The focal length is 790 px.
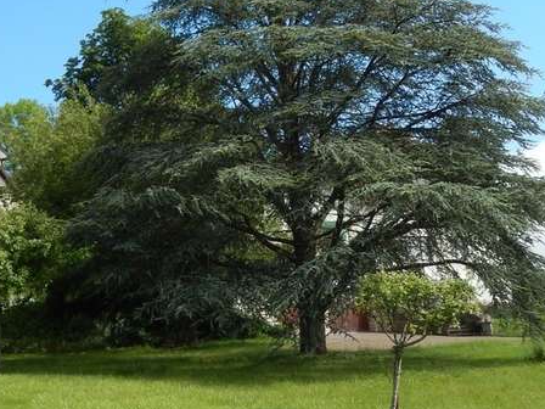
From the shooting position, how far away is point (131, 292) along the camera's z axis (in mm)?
22207

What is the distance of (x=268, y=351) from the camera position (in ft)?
75.8

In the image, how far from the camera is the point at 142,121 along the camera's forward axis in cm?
2181

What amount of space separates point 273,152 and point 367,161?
335cm

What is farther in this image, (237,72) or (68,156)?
(68,156)

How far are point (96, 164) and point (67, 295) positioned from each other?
6.45 meters

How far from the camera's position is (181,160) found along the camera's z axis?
61.9 feet

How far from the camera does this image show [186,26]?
21.0m

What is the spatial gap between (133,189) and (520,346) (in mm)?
11568

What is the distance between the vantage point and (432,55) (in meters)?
19.4

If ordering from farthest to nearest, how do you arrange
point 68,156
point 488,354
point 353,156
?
1. point 68,156
2. point 488,354
3. point 353,156

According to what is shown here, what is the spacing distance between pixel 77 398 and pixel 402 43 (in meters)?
11.3

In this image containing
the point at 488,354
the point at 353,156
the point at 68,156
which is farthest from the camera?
the point at 68,156

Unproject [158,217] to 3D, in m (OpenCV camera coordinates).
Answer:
(-2.81, 0.31, 19.15)

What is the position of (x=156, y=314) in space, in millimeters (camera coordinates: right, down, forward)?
(-3223, 3042, 21500)

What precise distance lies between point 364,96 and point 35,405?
11.6 m

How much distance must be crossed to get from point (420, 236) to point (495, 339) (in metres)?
8.73

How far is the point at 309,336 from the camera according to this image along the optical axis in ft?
70.3

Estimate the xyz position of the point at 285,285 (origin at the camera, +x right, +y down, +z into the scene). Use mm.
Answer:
(266, 1868, 18280)

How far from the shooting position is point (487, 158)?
19809 millimetres

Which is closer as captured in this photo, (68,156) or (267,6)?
(267,6)

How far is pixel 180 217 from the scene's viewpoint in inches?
776
